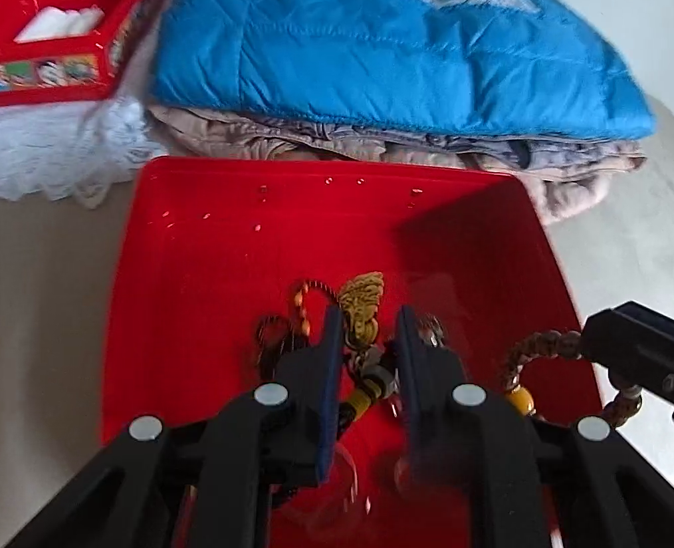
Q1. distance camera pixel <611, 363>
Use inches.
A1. The camera is 4.2 in from pixel <611, 363>.

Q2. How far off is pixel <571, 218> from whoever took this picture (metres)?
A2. It's about 0.342 m away.

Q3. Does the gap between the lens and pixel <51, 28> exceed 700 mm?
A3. no

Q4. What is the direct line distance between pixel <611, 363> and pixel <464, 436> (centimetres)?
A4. Roughly 7.0 cm.

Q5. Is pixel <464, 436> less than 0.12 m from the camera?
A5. yes

